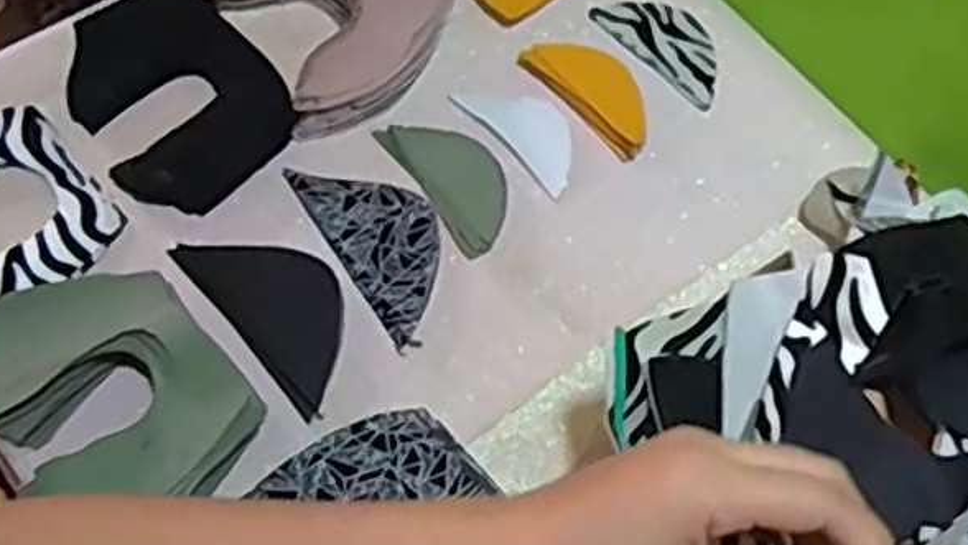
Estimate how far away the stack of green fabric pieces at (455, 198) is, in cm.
72.2
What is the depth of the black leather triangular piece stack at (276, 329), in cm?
68.0
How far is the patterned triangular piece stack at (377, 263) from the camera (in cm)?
70.8
